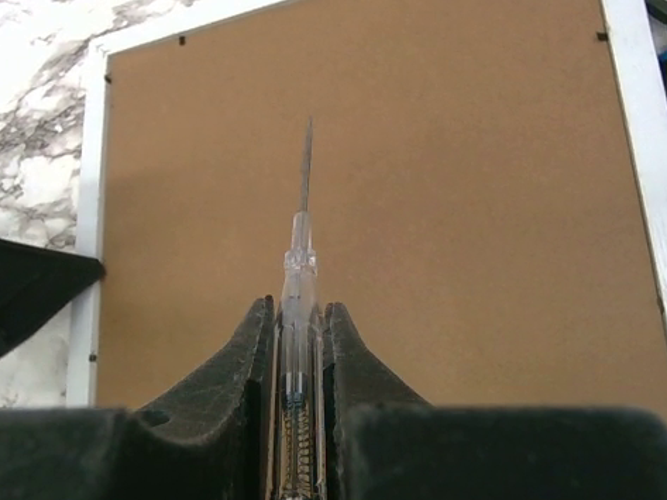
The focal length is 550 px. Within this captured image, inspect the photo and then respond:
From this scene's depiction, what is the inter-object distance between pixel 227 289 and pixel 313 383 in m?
0.206

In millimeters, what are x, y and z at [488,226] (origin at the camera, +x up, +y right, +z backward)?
(12, 78, -277)

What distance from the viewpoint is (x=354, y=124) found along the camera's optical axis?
0.310m

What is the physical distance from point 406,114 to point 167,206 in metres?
0.157

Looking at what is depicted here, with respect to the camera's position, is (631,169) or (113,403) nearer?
(631,169)

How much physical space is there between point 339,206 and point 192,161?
0.340 ft

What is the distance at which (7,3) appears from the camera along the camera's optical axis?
0.474 m

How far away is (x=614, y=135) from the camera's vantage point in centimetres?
25.9

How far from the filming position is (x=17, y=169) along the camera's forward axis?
42.6 centimetres

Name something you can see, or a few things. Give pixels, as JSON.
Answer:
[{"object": "clear-handled screwdriver", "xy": [299, 268]}]

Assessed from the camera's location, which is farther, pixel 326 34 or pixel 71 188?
pixel 71 188

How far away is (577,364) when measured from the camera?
255 mm

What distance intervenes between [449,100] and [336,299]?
122 millimetres

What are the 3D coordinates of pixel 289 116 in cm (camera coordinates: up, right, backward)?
(7.9, -2.6, -32.5)

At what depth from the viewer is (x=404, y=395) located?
0.086m

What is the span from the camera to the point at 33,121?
430 mm

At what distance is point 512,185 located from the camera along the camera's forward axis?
0.903 feet

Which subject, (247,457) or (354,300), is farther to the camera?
(354,300)
